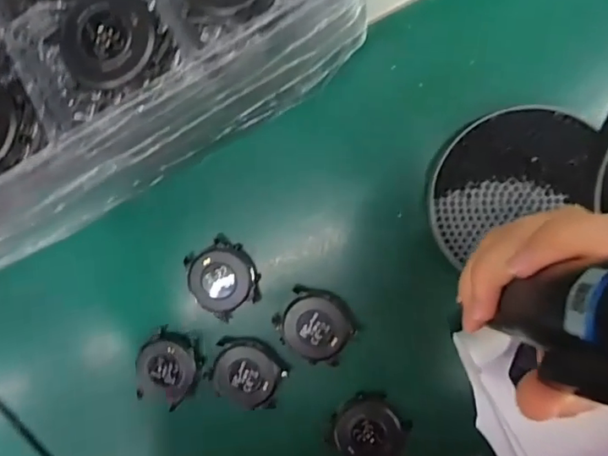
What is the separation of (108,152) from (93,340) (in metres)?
0.381

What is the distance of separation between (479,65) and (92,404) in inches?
19.89

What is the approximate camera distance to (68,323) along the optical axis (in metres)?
0.569

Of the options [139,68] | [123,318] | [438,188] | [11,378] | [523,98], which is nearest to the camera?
[139,68]

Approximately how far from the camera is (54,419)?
0.553 metres

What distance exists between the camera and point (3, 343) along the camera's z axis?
526 mm

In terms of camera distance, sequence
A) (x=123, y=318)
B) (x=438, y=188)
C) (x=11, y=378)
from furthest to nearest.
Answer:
(x=123, y=318), (x=11, y=378), (x=438, y=188)

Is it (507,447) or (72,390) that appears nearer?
(507,447)

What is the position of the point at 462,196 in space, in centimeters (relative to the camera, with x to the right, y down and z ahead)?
(9.9, -2.0, 34.1)

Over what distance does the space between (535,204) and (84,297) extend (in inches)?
18.07

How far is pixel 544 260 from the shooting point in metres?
0.193

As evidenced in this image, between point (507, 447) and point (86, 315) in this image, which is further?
point (86, 315)

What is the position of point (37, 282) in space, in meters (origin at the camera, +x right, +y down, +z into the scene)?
(-0.272, 0.056, 0.544)

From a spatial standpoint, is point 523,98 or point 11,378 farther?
point 11,378

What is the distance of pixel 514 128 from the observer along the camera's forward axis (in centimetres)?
32.5

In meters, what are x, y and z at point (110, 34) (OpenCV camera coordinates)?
(-0.085, -0.084, 0.230)

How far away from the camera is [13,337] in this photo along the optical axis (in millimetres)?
533

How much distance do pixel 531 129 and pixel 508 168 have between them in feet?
0.088

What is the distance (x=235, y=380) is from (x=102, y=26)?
239mm

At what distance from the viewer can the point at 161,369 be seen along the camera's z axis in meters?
0.373

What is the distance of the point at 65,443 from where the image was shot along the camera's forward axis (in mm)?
553

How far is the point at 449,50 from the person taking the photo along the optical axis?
1.418 feet

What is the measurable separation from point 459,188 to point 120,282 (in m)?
0.406
